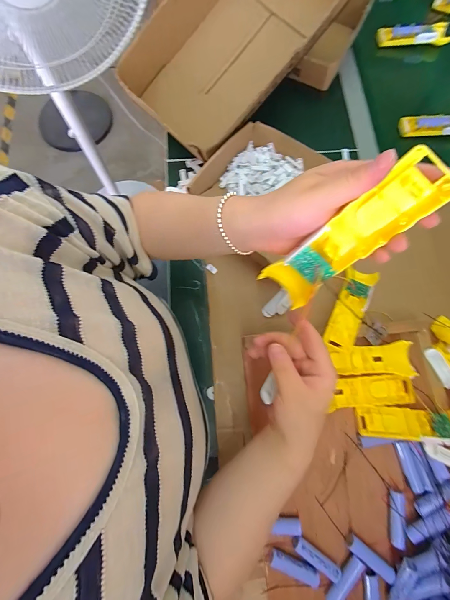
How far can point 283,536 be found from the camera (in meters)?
0.400

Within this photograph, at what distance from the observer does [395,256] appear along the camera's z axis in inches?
22.90

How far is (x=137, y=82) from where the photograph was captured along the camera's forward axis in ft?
1.694

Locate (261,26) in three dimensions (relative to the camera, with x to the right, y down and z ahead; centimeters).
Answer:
(7.2, -54.7, 51.2)

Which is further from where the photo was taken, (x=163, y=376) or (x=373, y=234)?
(x=163, y=376)

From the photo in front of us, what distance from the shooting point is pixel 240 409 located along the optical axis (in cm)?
44.2

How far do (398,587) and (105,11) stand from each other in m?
0.978

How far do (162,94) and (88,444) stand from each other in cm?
61.6

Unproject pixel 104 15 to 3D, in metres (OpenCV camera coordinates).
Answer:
(-0.209, -0.496, 0.451)

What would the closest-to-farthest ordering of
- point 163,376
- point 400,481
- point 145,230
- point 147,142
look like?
point 163,376, point 145,230, point 400,481, point 147,142

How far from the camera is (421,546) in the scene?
14.98 inches

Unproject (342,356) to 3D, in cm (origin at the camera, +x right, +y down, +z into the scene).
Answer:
(18.5, 8.5, 43.6)

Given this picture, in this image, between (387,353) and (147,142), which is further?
(147,142)

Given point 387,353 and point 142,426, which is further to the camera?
point 387,353

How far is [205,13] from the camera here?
0.517 metres

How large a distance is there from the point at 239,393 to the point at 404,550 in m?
0.293

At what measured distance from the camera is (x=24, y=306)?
192 millimetres

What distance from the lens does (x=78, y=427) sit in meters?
0.191

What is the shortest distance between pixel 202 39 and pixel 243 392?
0.680m

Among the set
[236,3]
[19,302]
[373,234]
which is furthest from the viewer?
[236,3]

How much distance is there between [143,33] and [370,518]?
0.866 meters

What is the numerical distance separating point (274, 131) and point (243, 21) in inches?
9.70

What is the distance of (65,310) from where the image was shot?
214 mm
